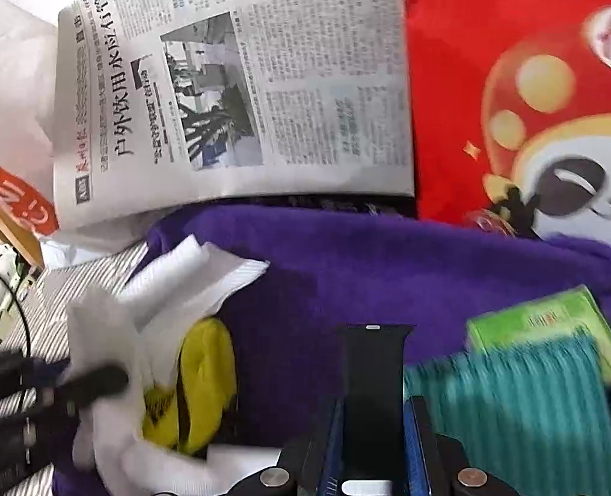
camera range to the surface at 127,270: 0.32 metres
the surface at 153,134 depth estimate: 0.25 metres
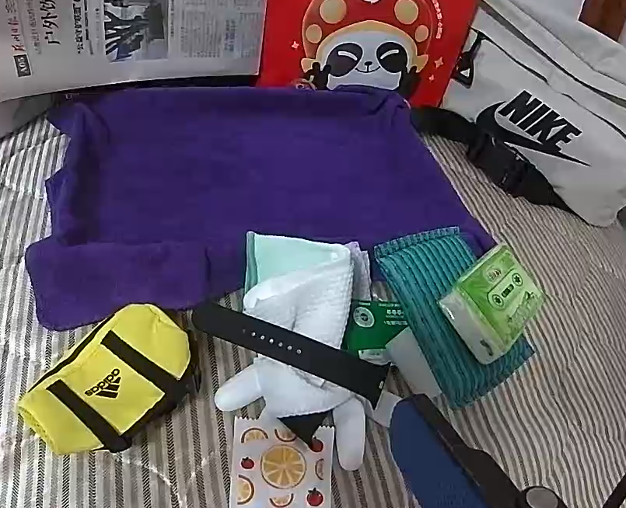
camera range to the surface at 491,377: 0.29 metres
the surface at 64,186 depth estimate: 0.32 metres
